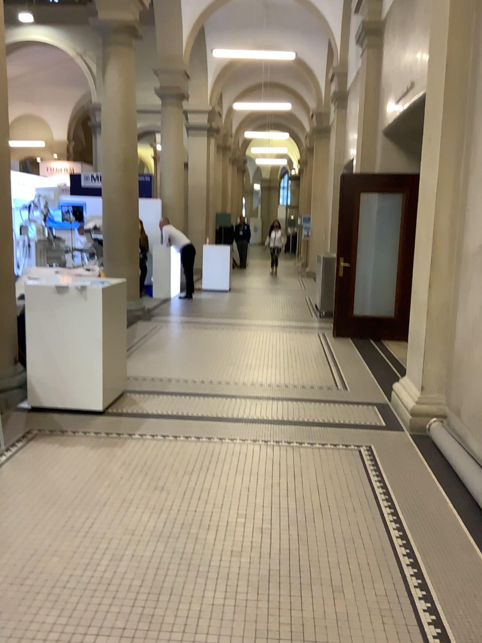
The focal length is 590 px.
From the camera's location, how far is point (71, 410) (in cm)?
451

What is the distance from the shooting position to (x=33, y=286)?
178 inches

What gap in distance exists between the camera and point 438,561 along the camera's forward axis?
8.59ft

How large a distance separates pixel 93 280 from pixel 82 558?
8.01 feet

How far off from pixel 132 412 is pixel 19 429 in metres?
0.81

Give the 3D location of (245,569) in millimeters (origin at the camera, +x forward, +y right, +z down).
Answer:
(2533, 18, 1063)

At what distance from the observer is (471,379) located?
3.82m

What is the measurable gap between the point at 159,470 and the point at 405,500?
54.9 inches

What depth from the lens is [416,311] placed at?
15.0ft

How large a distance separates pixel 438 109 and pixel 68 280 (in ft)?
9.89

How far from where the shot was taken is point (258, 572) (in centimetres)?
252

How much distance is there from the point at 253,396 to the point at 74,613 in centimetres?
274

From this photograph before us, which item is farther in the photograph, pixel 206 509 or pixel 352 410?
pixel 352 410

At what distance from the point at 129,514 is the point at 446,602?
4.94ft

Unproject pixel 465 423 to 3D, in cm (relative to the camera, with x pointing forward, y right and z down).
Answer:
(387, 148, 68)

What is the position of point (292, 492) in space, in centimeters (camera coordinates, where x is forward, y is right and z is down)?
(323, 28, 94)

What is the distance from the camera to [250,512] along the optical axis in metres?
3.01

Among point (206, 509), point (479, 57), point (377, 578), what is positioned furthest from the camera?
point (479, 57)

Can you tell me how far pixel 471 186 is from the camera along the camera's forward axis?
388cm

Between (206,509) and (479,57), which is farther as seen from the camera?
(479,57)

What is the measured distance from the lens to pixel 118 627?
2.16 metres

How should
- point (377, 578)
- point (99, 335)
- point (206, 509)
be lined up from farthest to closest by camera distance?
1. point (99, 335)
2. point (206, 509)
3. point (377, 578)
